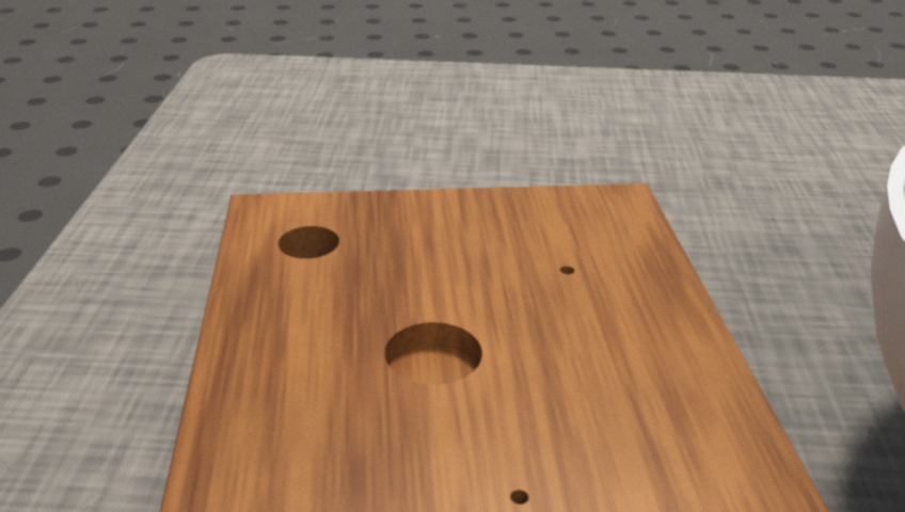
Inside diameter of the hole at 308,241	2 centimeters
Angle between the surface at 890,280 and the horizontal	86°
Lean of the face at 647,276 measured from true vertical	90°
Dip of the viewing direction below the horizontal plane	33°
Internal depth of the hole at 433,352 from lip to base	1 centimeter
